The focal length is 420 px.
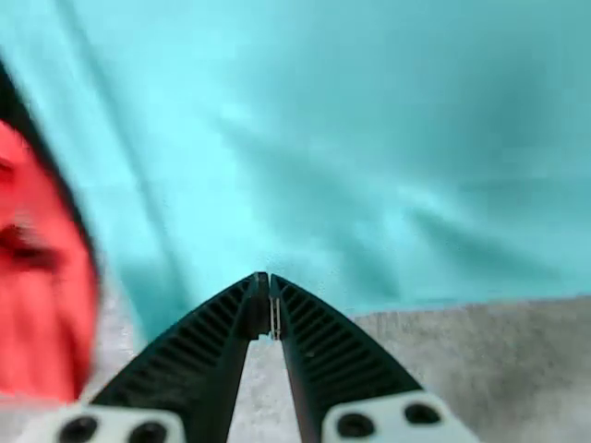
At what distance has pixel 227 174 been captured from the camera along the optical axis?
136mm

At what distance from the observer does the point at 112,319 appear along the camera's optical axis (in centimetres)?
16.3

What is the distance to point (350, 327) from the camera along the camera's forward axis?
102mm

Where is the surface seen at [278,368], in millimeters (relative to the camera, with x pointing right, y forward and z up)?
(-3, 178, -65)

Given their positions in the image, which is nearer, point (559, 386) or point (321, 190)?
point (321, 190)

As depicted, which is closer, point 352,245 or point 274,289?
point 274,289

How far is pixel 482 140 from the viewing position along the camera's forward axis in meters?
0.133

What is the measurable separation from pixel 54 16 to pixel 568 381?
0.242 meters

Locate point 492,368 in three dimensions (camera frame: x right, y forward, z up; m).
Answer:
(0.090, 0.182, -0.066)

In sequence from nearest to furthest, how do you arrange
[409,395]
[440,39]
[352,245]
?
[409,395] → [440,39] → [352,245]

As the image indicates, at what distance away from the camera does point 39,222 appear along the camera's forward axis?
0.130 meters

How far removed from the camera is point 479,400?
0.192m

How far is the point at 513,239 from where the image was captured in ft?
0.495

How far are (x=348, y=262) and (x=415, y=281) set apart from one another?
1.07 inches

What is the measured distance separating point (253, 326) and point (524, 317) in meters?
0.119

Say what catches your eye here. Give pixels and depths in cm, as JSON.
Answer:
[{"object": "red shirt", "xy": [36, 276], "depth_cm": 13.4}]

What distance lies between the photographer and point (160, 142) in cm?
13.0

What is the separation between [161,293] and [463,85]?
0.410ft
